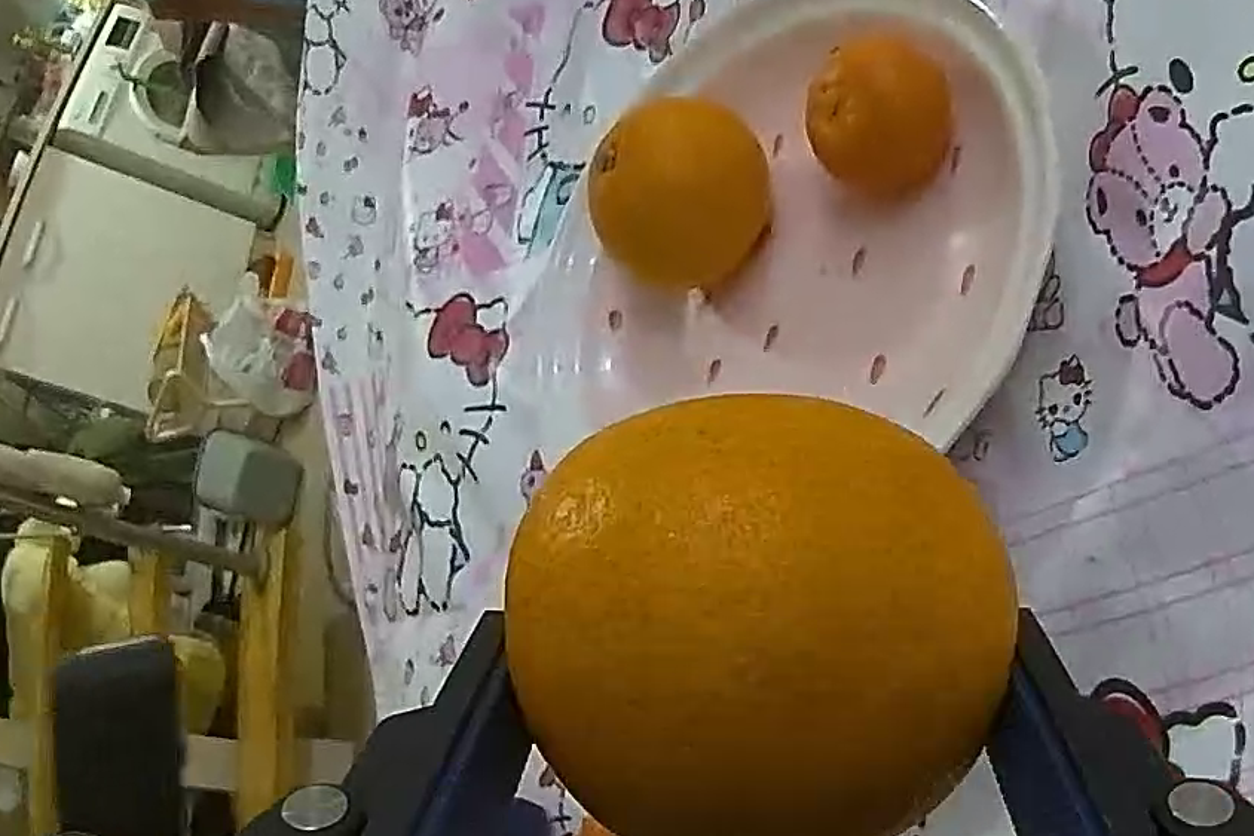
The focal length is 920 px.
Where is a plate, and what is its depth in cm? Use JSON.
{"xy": [887, 309], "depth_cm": 26.1}
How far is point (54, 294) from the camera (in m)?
1.927
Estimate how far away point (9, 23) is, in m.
2.142
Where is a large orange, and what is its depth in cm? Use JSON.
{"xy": [757, 597], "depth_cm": 9.1}
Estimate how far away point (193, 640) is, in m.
1.649
